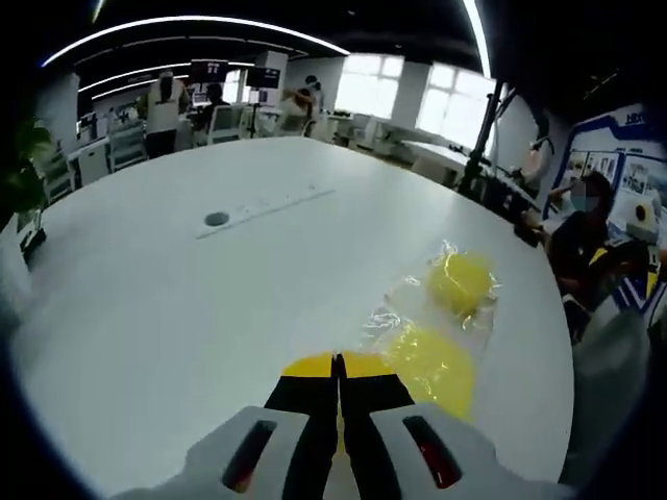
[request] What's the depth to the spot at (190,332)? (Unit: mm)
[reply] About 153 millimeters.
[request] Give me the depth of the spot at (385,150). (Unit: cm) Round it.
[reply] About 461 centimeters.
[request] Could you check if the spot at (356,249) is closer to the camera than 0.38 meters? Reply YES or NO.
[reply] YES.
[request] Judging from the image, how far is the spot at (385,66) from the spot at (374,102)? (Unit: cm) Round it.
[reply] About 102 centimeters.
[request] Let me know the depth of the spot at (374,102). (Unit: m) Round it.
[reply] About 4.26 meters.
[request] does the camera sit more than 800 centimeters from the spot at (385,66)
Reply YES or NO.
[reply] NO.
